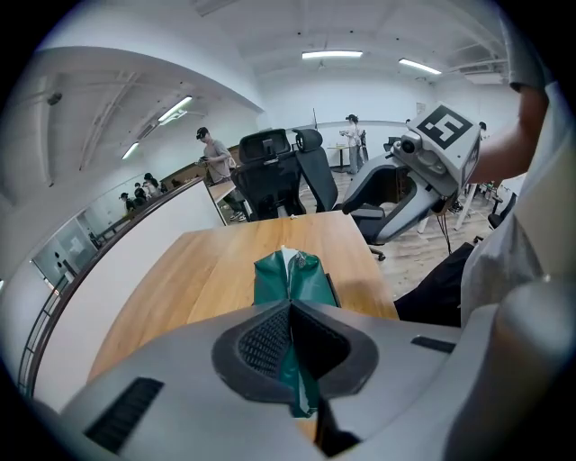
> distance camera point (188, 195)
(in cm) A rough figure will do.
88
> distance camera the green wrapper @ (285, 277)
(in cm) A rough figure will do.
14
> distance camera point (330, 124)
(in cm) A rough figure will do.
329
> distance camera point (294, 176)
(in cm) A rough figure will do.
97
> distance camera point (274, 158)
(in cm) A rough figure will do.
80
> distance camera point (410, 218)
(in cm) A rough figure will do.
12
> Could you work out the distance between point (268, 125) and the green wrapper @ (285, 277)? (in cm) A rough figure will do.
468
